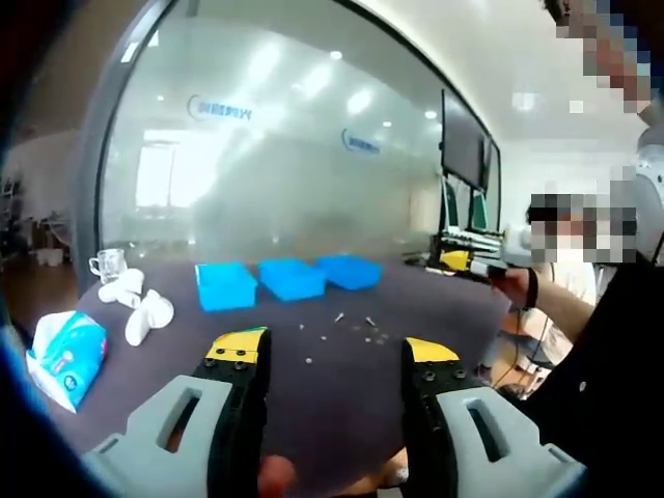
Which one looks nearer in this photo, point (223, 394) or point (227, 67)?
point (223, 394)

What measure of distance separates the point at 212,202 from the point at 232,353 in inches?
26.51

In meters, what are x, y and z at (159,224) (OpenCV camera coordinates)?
(-0.558, -0.053, 0.518)

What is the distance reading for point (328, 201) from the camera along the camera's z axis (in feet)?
2.96

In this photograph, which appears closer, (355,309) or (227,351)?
(227,351)

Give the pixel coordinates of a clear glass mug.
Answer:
[108,264]

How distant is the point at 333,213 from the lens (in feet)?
3.03

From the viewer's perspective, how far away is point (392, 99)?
1.05 metres

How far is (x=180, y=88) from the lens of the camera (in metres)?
0.45

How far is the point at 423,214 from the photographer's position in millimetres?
1369

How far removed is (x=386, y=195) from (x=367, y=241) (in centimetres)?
26.2

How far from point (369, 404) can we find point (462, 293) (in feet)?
1.63

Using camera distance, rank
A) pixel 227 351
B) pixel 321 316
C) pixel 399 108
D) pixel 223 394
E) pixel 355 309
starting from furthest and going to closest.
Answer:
pixel 399 108 → pixel 355 309 → pixel 321 316 → pixel 227 351 → pixel 223 394

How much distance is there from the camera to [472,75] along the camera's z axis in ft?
4.31

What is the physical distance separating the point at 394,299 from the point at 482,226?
1.18m

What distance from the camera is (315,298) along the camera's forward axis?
1.604ft

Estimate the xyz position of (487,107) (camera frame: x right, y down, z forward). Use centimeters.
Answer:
(170.7, -153.8, 174.0)

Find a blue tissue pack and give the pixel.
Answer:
(66, 353)

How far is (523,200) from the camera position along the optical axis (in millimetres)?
2481
